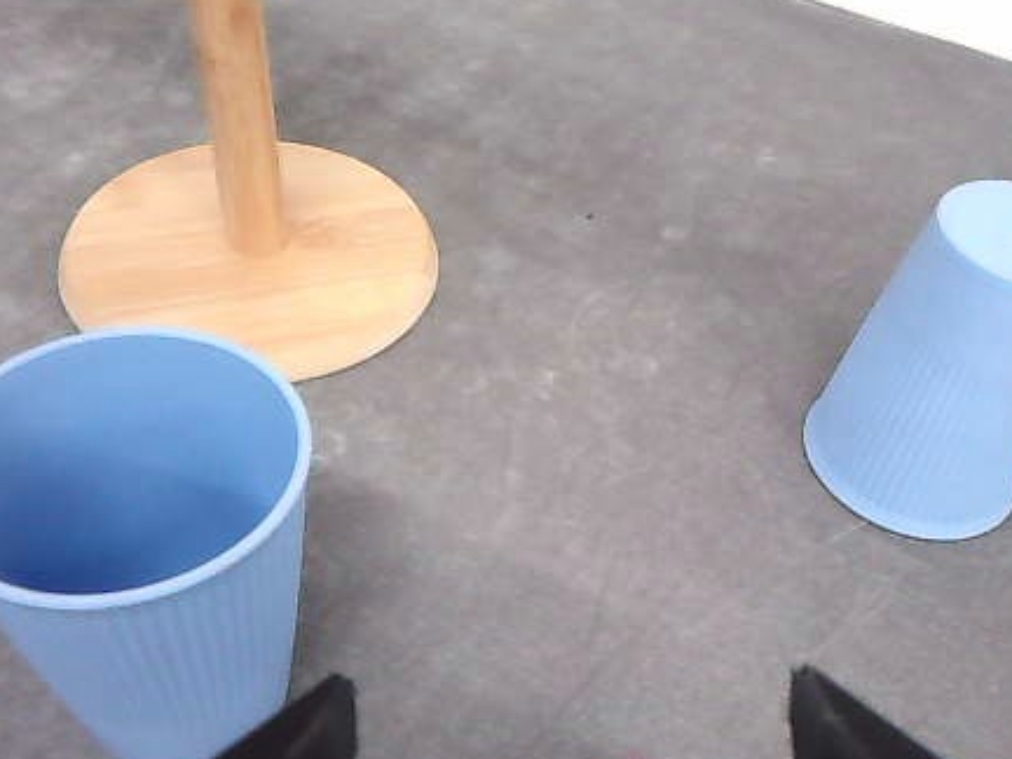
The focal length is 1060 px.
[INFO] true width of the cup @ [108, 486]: 3 in.
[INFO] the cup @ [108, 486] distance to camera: 11 in.
